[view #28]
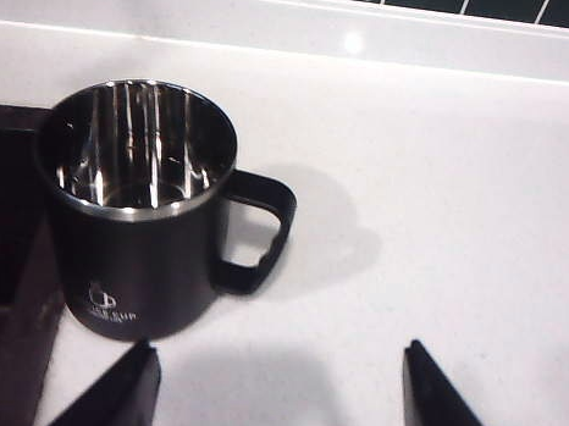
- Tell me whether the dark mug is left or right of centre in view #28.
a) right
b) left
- b) left
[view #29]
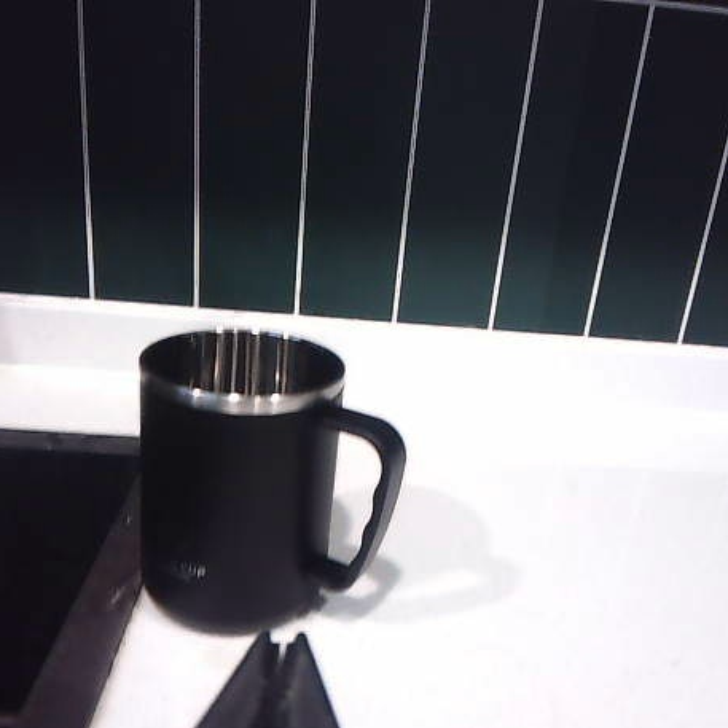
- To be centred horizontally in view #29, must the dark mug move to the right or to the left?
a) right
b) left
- a) right
